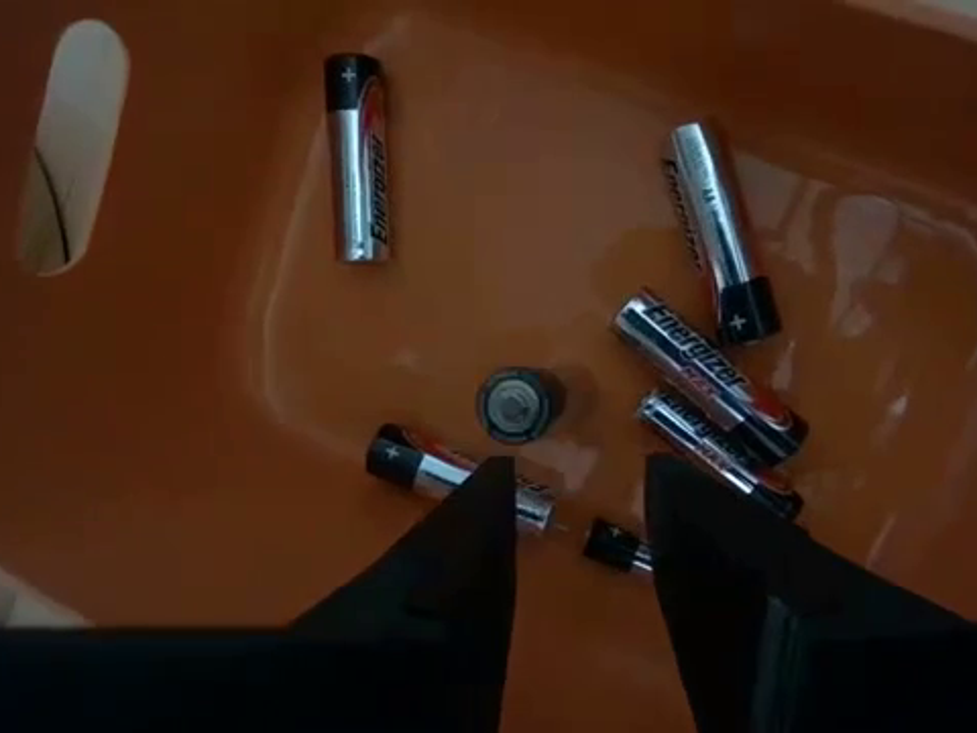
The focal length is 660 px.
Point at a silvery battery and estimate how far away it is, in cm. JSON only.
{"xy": [743, 408], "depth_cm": 14.4}
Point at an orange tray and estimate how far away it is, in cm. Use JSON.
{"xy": [161, 387], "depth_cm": 15.3}
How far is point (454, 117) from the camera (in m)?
0.162
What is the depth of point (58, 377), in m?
0.130
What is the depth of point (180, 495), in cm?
14.3
